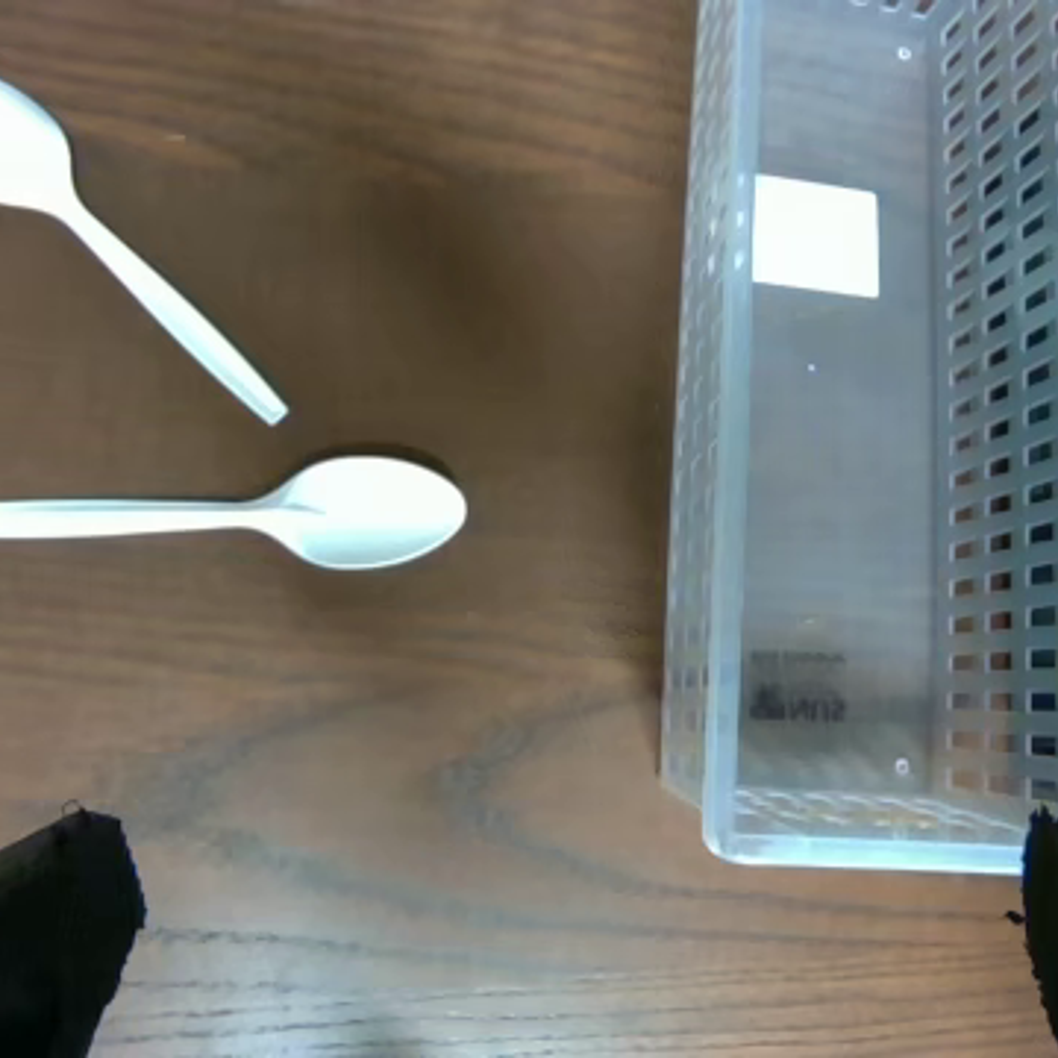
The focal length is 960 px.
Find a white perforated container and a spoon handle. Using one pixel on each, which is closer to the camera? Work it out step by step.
White perforated container: pixel (903, 606), depth ≈ 35.3 cm
Spoon handle: pixel (186, 324), depth ≈ 31.9 cm
Compare the depths: 31.9 < 35.3
Answer: spoon handle
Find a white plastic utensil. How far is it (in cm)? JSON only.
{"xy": [368, 512], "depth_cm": 31.5}
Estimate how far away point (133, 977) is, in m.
0.286
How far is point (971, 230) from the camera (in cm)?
36.2
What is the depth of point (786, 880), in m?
0.329
